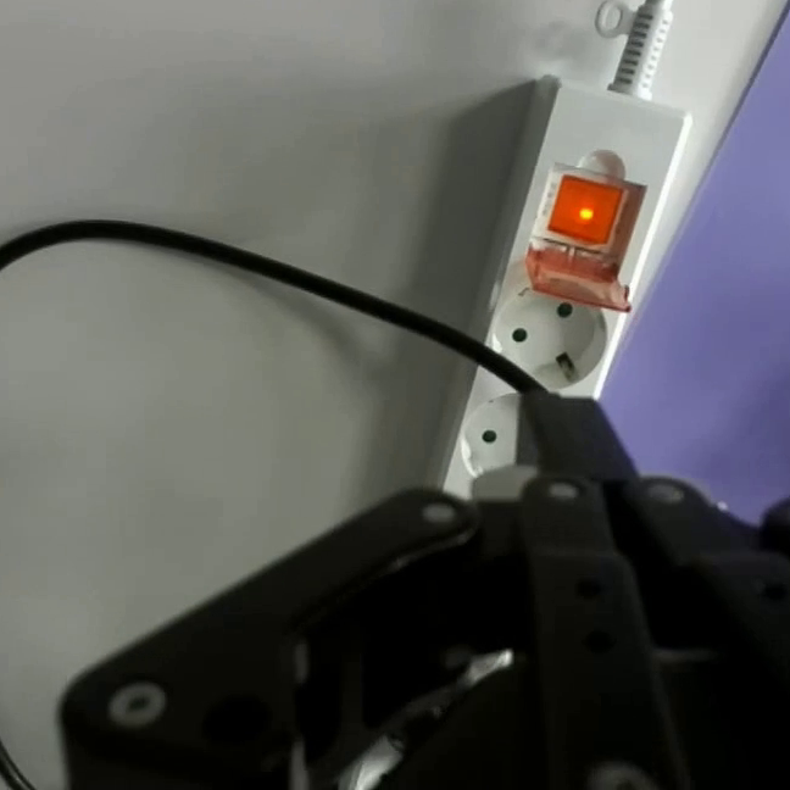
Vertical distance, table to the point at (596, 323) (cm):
4
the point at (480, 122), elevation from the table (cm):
0
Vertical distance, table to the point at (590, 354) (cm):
4
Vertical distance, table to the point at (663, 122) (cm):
4
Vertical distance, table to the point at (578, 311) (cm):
4
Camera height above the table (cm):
34
